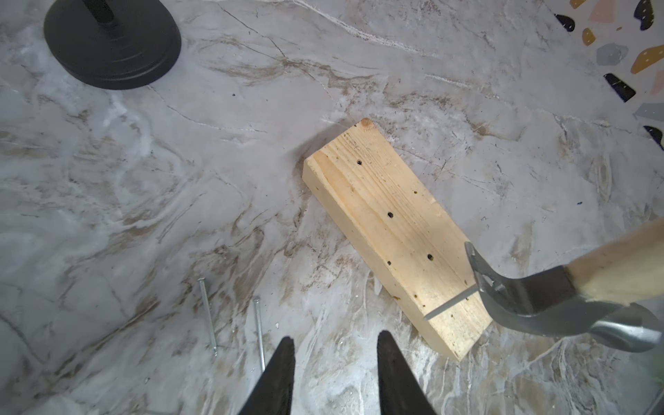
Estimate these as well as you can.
Q: At what distance from the camera does the nail at (449,304) appear (mm)? No need to be exact. Number only.
A: 192
Q: camera distance: the spot at pixel (526,59) less than the spot at pixel (370,181)?
A: No
Q: depth of the spot at pixel (588,352) relative to the spot at pixel (89,211), how much more
In mm, please. No need to be exact. Number only.
A: 48
Q: how far away is the block at (380,201) from the camera in this shot
In mm, please. No need to be exact. Number only.
A: 205
